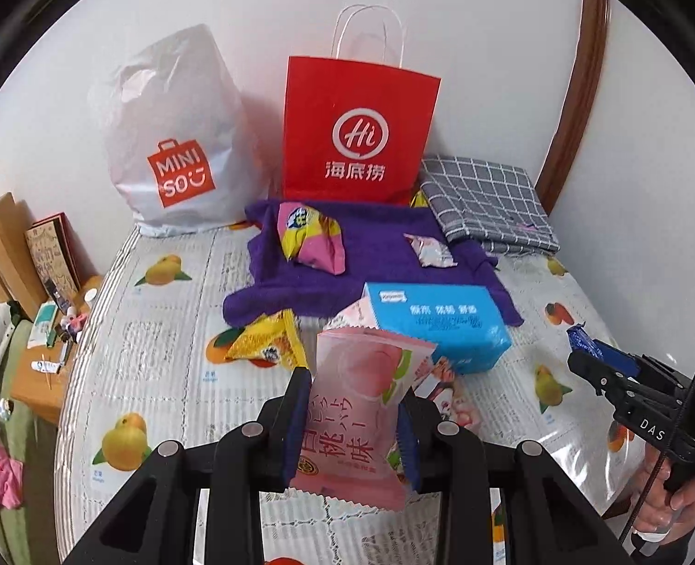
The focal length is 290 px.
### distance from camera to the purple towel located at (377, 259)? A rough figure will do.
0.41 m

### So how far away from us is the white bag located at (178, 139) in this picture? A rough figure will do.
0.29 m

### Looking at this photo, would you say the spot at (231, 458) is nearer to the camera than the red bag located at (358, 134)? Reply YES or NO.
YES

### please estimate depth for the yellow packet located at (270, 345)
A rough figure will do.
0.24 m

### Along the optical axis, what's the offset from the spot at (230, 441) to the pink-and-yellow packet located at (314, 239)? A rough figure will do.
0.29 m

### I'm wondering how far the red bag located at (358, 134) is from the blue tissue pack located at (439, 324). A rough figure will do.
0.29 m

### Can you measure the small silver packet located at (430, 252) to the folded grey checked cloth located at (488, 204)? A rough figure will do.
0.22 m

